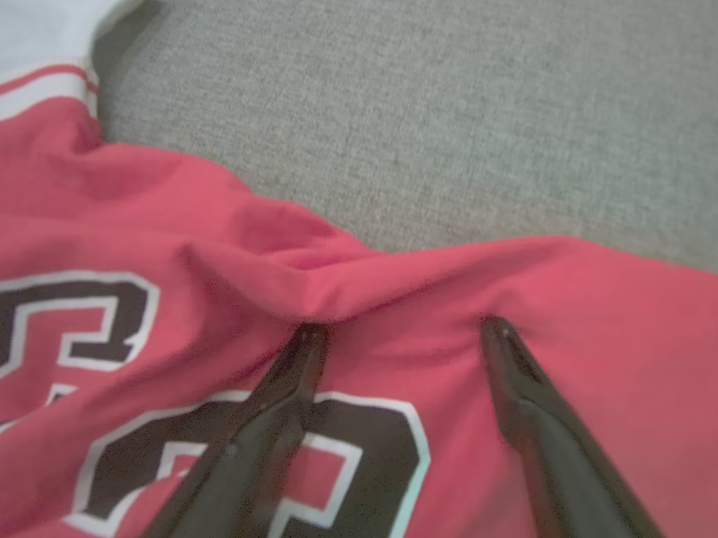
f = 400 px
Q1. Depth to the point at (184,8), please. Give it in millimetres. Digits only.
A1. 149

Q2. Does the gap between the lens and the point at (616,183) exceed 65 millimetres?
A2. yes

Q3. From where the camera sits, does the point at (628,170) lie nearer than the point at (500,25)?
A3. yes

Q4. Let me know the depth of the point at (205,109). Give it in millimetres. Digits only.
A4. 134

